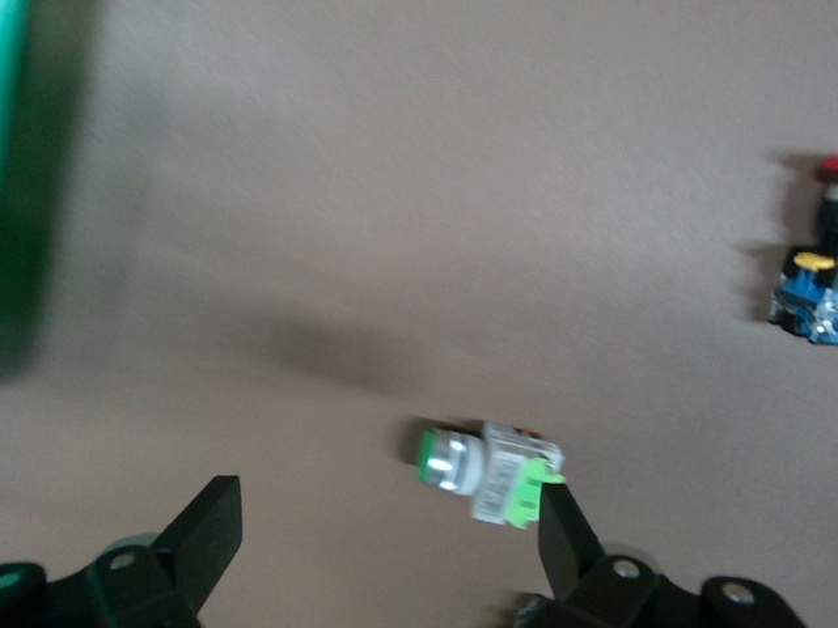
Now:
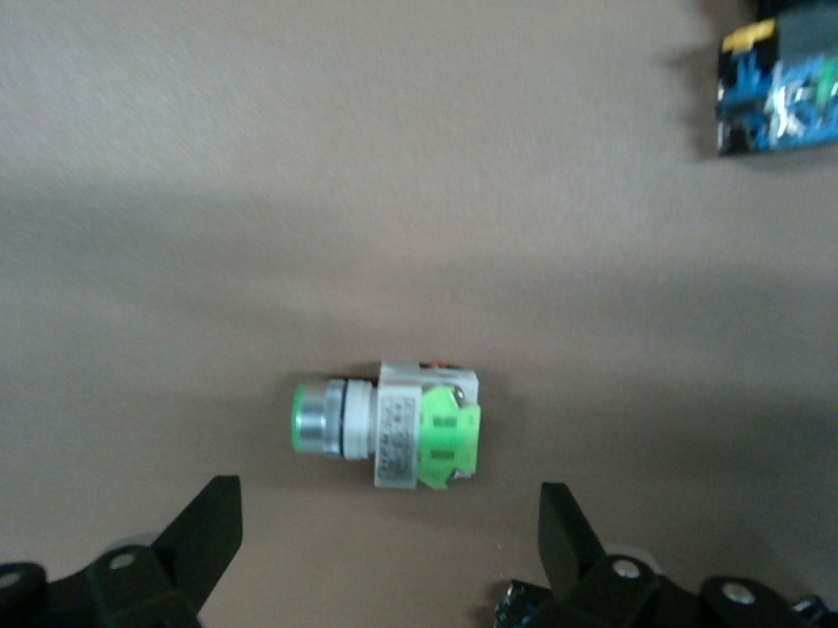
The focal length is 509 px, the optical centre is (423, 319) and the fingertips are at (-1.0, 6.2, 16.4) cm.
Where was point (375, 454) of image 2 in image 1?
[478, 495]
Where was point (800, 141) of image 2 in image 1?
[832, 341]
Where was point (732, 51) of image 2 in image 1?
[799, 262]
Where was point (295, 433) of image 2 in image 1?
[424, 471]
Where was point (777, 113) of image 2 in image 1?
[822, 318]
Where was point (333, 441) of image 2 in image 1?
[450, 480]
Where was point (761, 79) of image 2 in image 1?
[815, 290]
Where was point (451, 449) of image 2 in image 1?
[535, 502]
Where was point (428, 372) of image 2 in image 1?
[523, 438]
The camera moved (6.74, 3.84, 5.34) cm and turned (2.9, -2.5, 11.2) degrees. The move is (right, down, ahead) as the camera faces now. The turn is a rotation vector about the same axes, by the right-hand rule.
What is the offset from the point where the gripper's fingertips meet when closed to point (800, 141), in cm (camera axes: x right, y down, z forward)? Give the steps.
Same point in image 1: (832, 341)
Lens distortion: small
Without the rotation = (832, 341) rotated by (-2.9, 2.5, -11.2) degrees = (868, 283)
Shift in y = 283 - 141 = 142 px
Pixels from centre = 283 - 319 = -36 px
Depth = (focal length * move down - pixels from centre * move ahead) / shift = (509 * 3.84 - (-36) * 5.34) / 142 = (1954.56 - (-192.24)) / 142 = 2146.8 / 142 = 15.1 cm
Right of the camera = (x - centre x) * depth / focal length = (800 - 423) * 15.1 / 509 = 11.2 cm
Down from the camera = (y - centre y) * depth / focal length = (141 - 319) * 15.1 / 509 = -5.3 cm
From the fingertips = (right, down, depth) - fingertips = (11.2, -5.3, 15.1) - (-1.0, 6.2, 16.4) = (12.2, -11.5, -1.3) cm
Between the fingers? no
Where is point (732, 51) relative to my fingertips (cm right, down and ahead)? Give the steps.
Same point in image 1: (799, 262)
Lens distortion: small
Without the rotation = (799, 262) rotated by (-2.9, 2.5, -11.2) degrees = (815, 211)
Shift in y = 211 - 51 = 160 px
Pixels from centre = 211 - 319 = -108 px
Depth = (focal length * move down - pixels from centre * move ahead) / shift = (509 * 3.84 - (-108) * 5.34) / 160 = (1954.56 - (-576.72)) / 160 = 2531.28 / 160 = 15.8 cm
Right of the camera = (x - centre x) * depth / focal length = (732 - 423) * 15.8 / 509 = 9.6 cm
Down from the camera = (y - centre y) * depth / focal length = (51 - 319) * 15.8 / 509 = -8.3 cm
From the fingertips = (right, down, depth) - fingertips = (9.6, -8.3, 15.8) - (-1.0, 6.2, 16.4) = (10.6, -14.5, -0.6) cm
Between the fingers? no
